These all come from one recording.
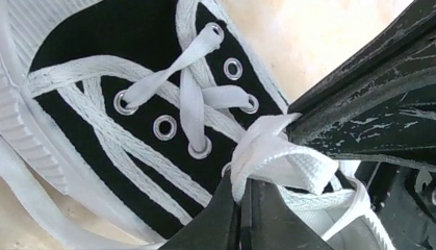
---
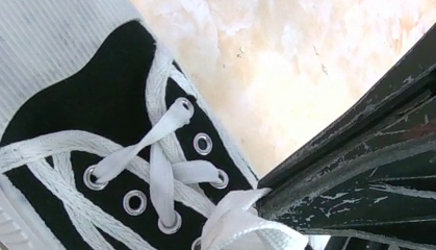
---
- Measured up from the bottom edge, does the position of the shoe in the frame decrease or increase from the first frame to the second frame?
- Decrease
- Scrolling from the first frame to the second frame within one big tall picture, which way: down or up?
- Up
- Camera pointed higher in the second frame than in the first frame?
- Yes
